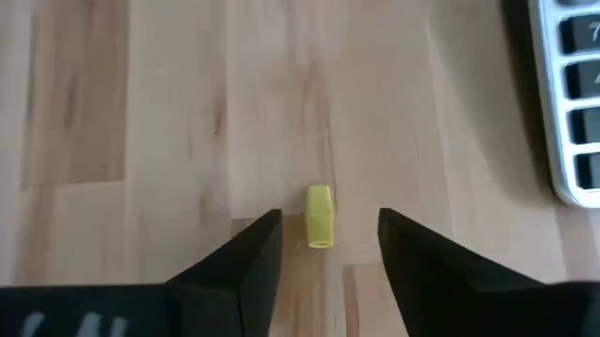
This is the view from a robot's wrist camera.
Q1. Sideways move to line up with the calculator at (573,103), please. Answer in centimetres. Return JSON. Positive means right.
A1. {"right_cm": 9.1}

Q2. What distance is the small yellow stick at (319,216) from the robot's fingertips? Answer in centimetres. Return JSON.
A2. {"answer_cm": 1.1}

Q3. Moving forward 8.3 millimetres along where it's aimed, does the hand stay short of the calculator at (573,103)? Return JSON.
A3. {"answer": true}

